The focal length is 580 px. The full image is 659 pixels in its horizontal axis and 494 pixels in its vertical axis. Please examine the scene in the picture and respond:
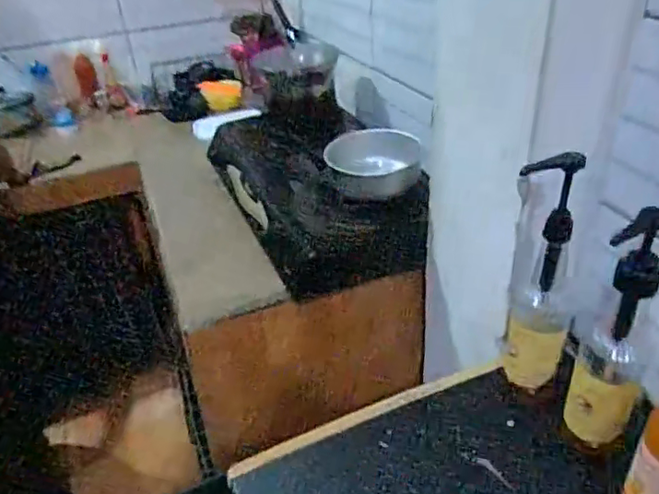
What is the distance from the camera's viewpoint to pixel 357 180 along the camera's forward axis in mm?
1128

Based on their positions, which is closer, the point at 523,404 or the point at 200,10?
the point at 523,404

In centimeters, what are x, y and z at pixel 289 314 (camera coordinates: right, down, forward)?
(-8.1, 13.8, 117.4)

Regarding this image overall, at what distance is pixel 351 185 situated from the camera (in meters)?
1.13

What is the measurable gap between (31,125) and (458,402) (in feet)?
5.99

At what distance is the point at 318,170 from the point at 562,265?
52.7 centimetres

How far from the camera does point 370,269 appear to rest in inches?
45.75

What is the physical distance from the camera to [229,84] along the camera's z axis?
1.97m

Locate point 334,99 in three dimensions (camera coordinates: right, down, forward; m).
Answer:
(0.011, -0.368, 1.445)

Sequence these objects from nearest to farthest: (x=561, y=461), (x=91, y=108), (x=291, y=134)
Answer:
(x=561, y=461) < (x=291, y=134) < (x=91, y=108)

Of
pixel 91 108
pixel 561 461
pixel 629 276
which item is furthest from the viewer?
pixel 91 108

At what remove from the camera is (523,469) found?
71.4cm

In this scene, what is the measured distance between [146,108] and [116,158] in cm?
20.9

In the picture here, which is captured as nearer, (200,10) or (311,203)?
(311,203)

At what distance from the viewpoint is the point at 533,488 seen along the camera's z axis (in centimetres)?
69.9

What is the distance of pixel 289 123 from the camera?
4.775ft

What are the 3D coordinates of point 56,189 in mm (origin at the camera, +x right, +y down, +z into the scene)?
(-816, -172, 1725)

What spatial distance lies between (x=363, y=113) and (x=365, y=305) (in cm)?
55.2

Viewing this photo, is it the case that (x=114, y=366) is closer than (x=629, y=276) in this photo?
No

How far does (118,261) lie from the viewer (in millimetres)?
1886

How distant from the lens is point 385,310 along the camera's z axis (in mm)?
1177

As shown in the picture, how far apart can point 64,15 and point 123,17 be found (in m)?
0.19

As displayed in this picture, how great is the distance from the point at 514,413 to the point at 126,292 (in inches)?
57.58
